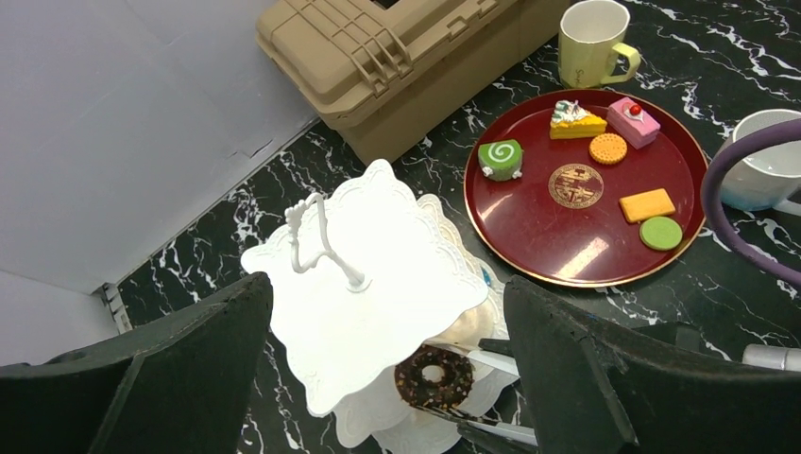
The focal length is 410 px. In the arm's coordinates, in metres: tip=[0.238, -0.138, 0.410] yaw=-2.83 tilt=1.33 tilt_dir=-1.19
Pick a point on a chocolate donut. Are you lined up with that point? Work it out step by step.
Chocolate donut: at (440, 394)
Where the gripper would land if it went straight down: (454, 362)
Error right in the image ~ -0.013 m
Error up in the image ~ -0.025 m
Image right, in the arm's axes = (cos(yaw), sin(yaw)) = (cos(-2.83), sin(-2.83)) = (-0.952, -0.307)
Image up, in the arm's axes = (-sin(yaw), cos(yaw)) = (0.307, -0.952)
Move = error right * image right + error up * image up = -0.013 * (-0.952, -0.307) + (-0.025) * (0.307, -0.952) = (0.005, 0.028) m
New position = tip + move = (0.238, -0.138) + (0.005, 0.028) = (0.243, -0.110) m
Distance to move = sqrt(0.005**2 + 0.028**2) = 0.028 m
Lined up (within 0.02 m)? 0.028 >= 0.02, so no
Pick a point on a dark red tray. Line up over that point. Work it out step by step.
Dark red tray: at (574, 246)
Where the gripper would land if it went straight down: (454, 362)
Error right in the image ~ 0.146 m
Error up in the image ~ 0.162 m
Image right, in the arm's axes = (cos(yaw), sin(yaw)) = (cos(-2.83), sin(-2.83)) = (-0.952, -0.307)
Image up, in the arm's axes = (-sin(yaw), cos(yaw)) = (0.307, -0.952)
Move = error right * image right + error up * image up = 0.146 * (-0.952, -0.307) + 0.162 * (0.307, -0.952) = (-0.089, -0.199) m
New position = tip + move = (0.238, -0.138) + (-0.089, -0.199) = (0.149, -0.337) m
Distance to move = sqrt((-0.089)**2 + (-0.199)**2) = 0.218 m
Lined up to begin with (within 0.02 m)? 0.218 >= 0.02, so no
